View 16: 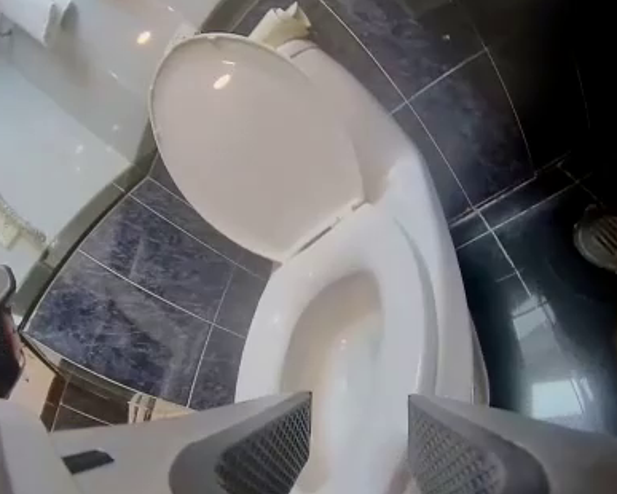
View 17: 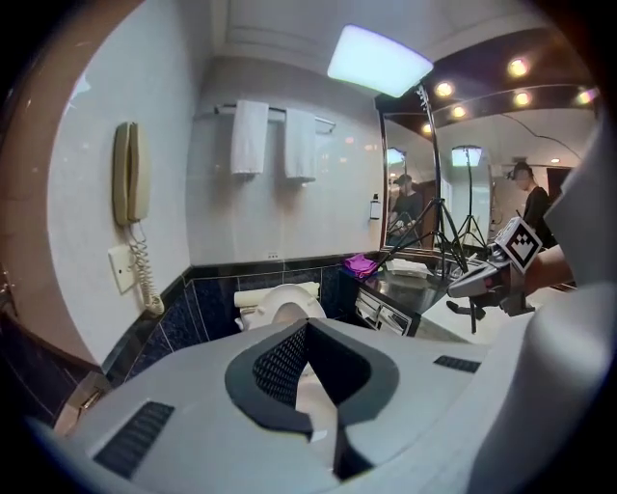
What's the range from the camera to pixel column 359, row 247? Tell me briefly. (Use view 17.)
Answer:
Pixel column 359, row 247 is at a depth of 0.922 m.
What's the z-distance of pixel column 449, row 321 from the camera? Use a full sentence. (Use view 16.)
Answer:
In camera coordinates, pixel column 449, row 321 has a depth of 0.189 m.
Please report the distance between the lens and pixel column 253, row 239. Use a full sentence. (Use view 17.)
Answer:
Pixel column 253, row 239 has a depth from the camera of 0.674 m.
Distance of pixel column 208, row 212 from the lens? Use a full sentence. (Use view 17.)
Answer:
Pixel column 208, row 212 has a depth from the camera of 0.576 m.
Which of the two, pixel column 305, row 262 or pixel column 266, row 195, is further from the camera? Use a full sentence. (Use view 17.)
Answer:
Ranking pixel column 305, row 262 and pixel column 266, row 195 by depth, the farther comes out as pixel column 305, row 262.
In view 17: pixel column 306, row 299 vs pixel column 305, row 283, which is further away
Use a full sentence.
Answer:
Seen from the camera, of pixel column 306, row 299 and pixel column 305, row 283 the further one is pixel column 305, row 283.
